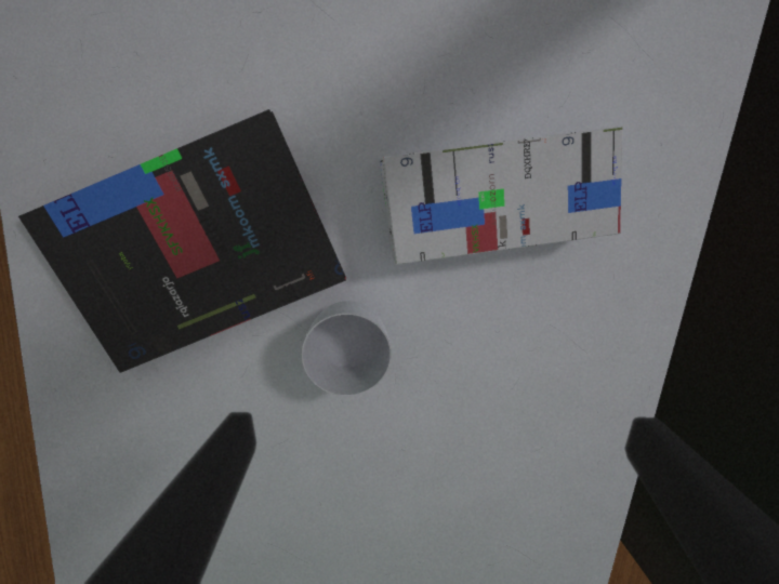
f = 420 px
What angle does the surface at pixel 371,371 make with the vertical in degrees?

5°

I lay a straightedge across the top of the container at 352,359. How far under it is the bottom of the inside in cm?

4 cm

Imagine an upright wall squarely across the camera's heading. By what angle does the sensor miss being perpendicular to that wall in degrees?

16°

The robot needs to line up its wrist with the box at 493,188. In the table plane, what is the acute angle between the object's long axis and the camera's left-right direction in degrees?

7°

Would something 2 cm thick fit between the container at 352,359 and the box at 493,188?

yep

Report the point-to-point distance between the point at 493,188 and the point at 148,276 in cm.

28 cm

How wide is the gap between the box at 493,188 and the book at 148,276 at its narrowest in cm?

4 cm

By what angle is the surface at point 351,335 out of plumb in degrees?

90°

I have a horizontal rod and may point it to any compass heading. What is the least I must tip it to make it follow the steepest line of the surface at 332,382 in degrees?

87°

